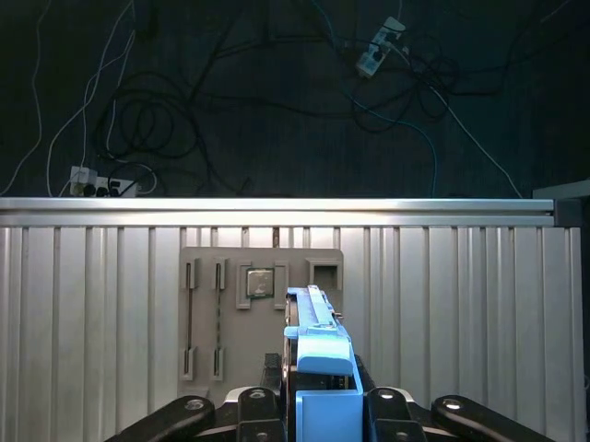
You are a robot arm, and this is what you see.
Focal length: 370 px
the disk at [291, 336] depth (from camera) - 14.3 cm.
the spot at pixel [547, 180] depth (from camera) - 130.7 cm.
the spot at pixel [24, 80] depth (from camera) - 125.3 cm.
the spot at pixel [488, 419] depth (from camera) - 10.2 cm.
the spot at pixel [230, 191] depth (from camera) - 126.0 cm.
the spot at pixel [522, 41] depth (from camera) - 130.3 cm.
